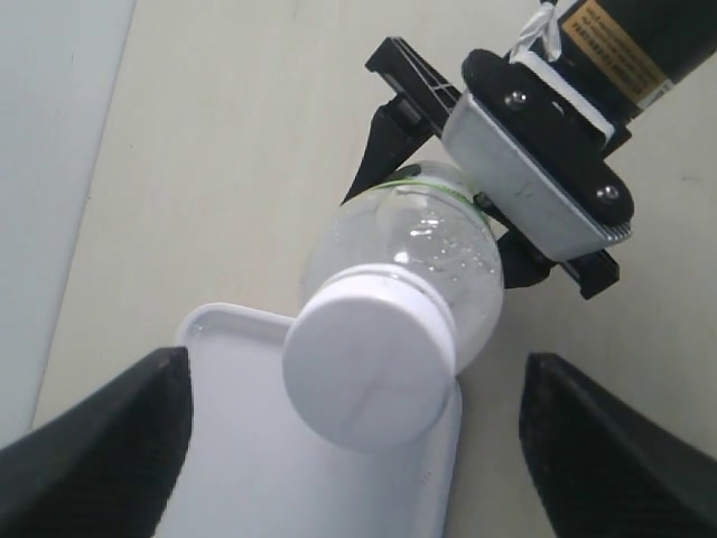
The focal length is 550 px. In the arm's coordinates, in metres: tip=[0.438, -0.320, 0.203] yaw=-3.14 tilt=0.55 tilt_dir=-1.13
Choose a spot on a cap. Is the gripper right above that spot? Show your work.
Cap: pixel (370, 350)
Where the gripper would land: (367, 389)
Gap right in the picture ≈ 0.001 m
Gap up in the picture ≈ 0.009 m
Picture right, in the arm's axes = (cos(yaw), sin(yaw)) = (cos(-3.14), sin(-3.14)) = (-1.000, -0.002)
Picture up, in the arm's axes = (-sin(yaw), cos(yaw)) = (0.002, -1.000)
Move = gap right · picture right + gap up · picture up = 0.001 · (-1.000, -0.002) + 0.009 · (0.002, -1.000) = (-0.001, -0.009) m
Goal = tip + move = (0.438, -0.320) + (-0.001, -0.009) = (0.437, -0.329) m
Distance to move = √((-0.001)² + (-0.009)²) = 0.009 m
Lined up (within 0.02 m)? 0.009 < 0.02, so yes
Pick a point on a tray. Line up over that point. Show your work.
Tray: pixel (260, 475)
Where the gripper would land: (367, 389)
Gap right in the picture ≈ -0.121 m
Gap up in the picture ≈ -0.083 m
Picture right, in the arm's axes = (cos(yaw), sin(yaw)) = (cos(-3.14), sin(-3.14)) = (-1.000, -0.002)
Picture up, in the arm's axes = (-sin(yaw), cos(yaw)) = (0.002, -1.000)
Move = gap right · picture right + gap up · picture up = -0.121 · (-1.000, -0.002) + (-0.083) · (0.002, -1.000) = (0.121, 0.083) m
Goal = tip + move = (0.438, -0.320) + (0.121, 0.083) = (0.559, -0.237) m
Distance to move = √(0.121² + 0.083²) = 0.147 m
Lined up to begin with (within 0.02 m)? 0.147 ≥ 0.02, so no
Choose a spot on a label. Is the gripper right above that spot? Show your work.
Label: pixel (596, 33)
Where the gripper would land: (367, 389)
Gap right in the picture ≈ 0.069 m
Gap up in the picture ≈ 0.130 m
Picture right, in the arm's axes = (cos(yaw), sin(yaw)) = (cos(-3.14), sin(-3.14)) = (-1.000, -0.002)
Picture up, in the arm's axes = (-sin(yaw), cos(yaw)) = (0.002, -1.000)
Move = gap right · picture right + gap up · picture up = 0.069 · (-1.000, -0.002) + 0.130 · (0.002, -1.000) = (-0.069, -0.130) m
Goal = tip + move = (0.438, -0.320) + (-0.069, -0.130) = (0.369, -0.450) m
Distance to move = √((-0.069)² + (-0.130)²) = 0.147 m
Lined up (within 0.02 m)? 0.147 ≥ 0.02, so no
